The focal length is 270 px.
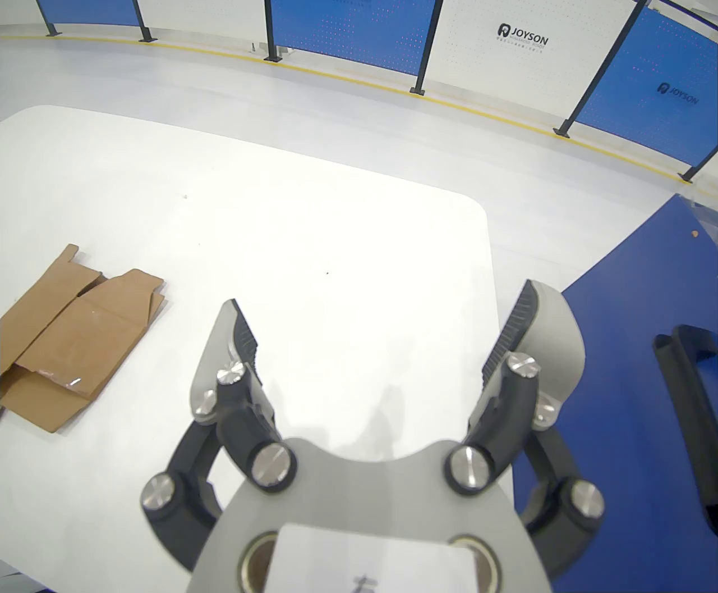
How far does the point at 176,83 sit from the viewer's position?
6.602ft

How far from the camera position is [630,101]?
2268mm

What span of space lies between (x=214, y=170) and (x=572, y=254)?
6.094ft

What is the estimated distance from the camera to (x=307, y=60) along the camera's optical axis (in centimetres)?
259.3

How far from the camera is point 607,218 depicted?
1911 millimetres

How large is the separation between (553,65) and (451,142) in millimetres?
1191

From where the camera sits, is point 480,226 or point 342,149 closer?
point 480,226

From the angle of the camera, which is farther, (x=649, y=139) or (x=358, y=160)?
(x=649, y=139)

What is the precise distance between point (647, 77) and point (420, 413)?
11.337 feet

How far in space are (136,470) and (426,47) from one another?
3194 millimetres

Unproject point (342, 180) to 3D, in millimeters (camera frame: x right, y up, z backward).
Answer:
(-53, 182, -484)

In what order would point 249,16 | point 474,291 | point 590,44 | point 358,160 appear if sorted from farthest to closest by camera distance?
point 249,16
point 590,44
point 358,160
point 474,291

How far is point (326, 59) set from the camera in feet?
8.385

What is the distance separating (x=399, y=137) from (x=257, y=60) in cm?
182.6

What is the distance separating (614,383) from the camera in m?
0.233

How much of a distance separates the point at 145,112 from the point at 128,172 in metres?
2.031

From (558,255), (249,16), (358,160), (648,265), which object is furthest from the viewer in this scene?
(249,16)

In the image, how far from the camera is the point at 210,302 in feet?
0.977

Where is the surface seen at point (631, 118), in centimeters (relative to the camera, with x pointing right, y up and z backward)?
(238.4, 150.8, -236.6)

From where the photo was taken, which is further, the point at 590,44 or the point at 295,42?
the point at 295,42

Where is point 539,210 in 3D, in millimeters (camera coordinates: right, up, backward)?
(1115, 469, -1804)

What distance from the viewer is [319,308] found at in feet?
1.050

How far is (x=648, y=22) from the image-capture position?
1814 millimetres
